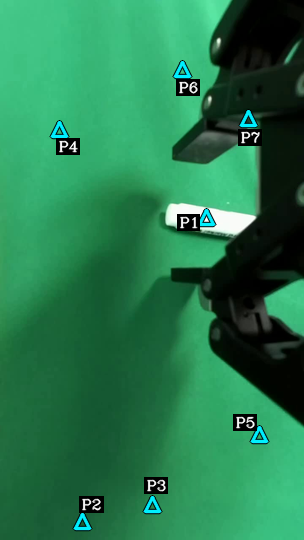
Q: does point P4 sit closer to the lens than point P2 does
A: No
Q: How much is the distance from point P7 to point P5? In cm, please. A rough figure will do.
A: Roughly 16cm
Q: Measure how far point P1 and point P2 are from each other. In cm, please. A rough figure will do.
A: Roughly 17cm
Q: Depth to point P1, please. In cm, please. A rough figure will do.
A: Roughly 20cm
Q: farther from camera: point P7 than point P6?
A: No
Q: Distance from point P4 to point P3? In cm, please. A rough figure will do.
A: Roughly 21cm
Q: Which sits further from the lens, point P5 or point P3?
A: Point P5
